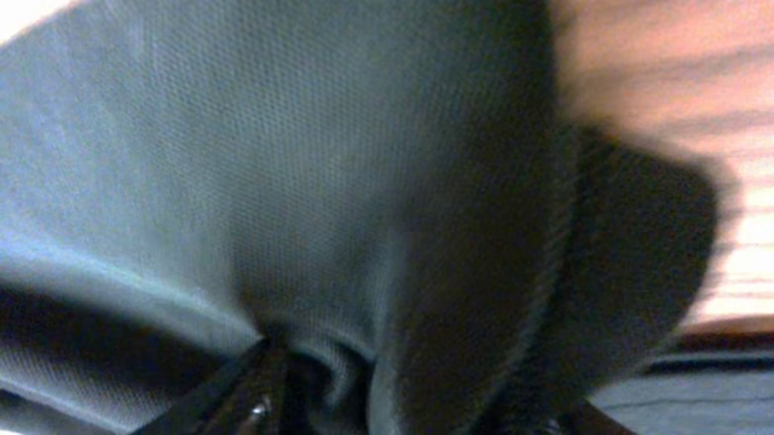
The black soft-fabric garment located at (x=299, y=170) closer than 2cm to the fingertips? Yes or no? no
